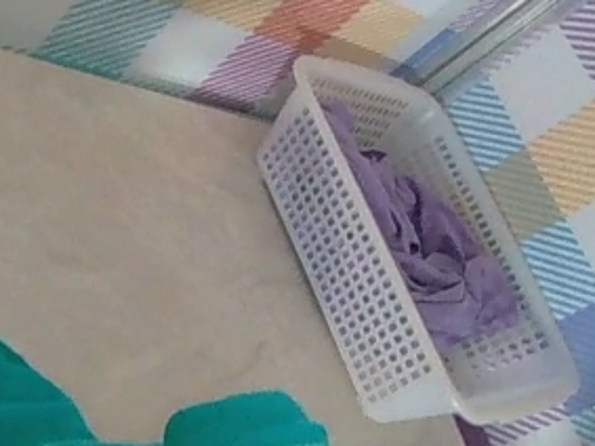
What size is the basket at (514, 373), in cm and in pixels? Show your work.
Real size ≈ 34.9 cm
Edges: (327, 60), (484, 421)
Apparent size = √((484 - 327)² + (421 - 60)²) = 394 px
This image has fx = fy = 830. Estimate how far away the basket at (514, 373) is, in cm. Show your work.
Depth = focal length · real size / apparent size = 830 · 34.9 / 394 = 73.5 cm
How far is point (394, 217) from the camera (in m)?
0.770
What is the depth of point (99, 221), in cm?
60.5
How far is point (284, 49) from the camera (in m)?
0.786
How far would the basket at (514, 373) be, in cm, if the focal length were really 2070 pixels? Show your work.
Depth = focal length · real size / apparent size = 2070 · 34.9 / 394 = 183.4 cm
